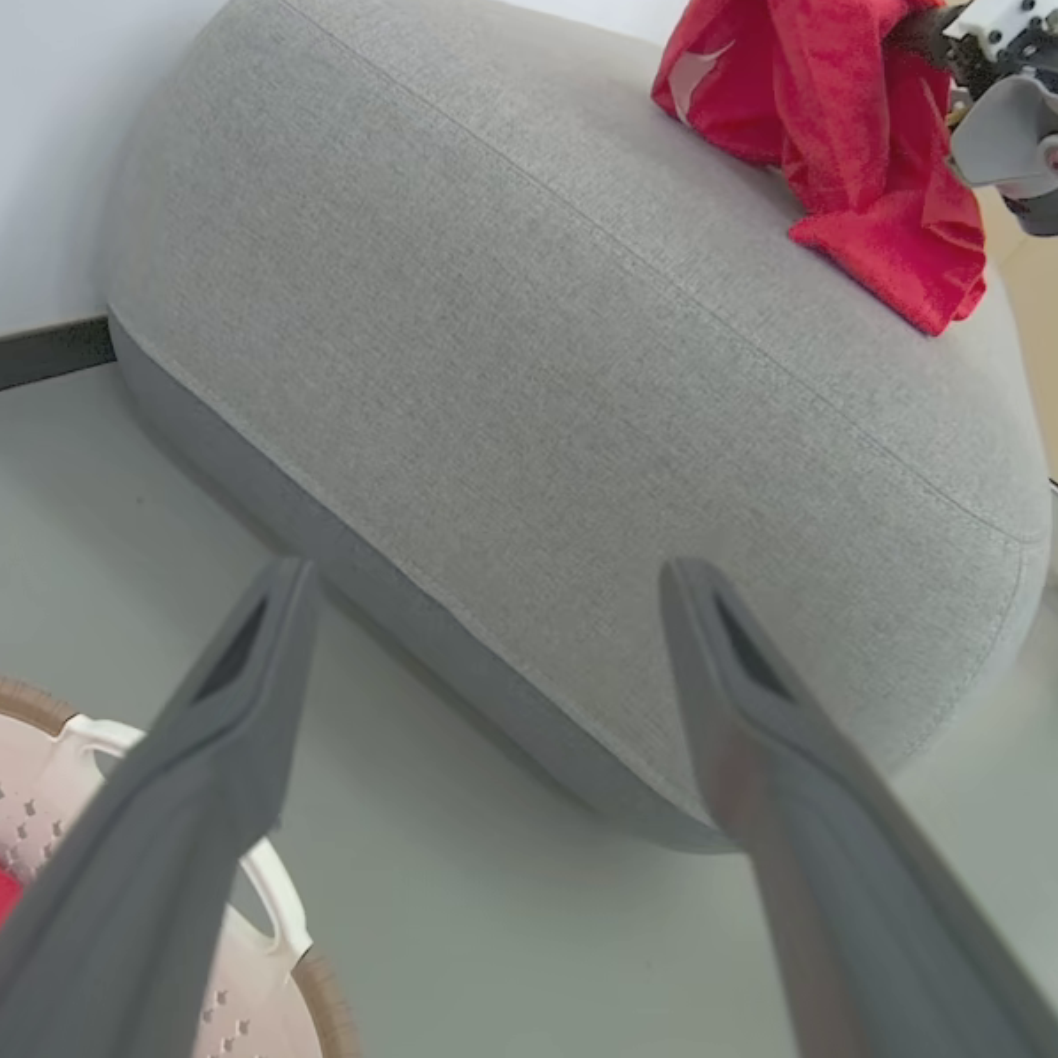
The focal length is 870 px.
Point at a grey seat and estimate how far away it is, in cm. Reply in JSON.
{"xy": [493, 348], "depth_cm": 42.2}
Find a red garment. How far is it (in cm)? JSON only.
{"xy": [784, 82], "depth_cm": 44.5}
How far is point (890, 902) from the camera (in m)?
0.07
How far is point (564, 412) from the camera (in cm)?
41.5
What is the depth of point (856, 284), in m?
0.44
